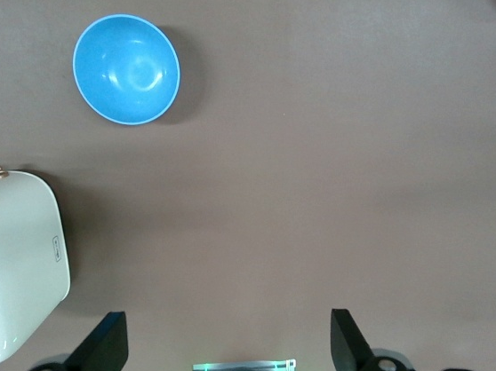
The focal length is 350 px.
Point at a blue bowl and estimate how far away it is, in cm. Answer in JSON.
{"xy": [126, 62], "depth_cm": 47.7}
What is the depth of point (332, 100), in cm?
51.0
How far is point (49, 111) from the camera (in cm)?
50.3
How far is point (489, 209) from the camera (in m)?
0.57
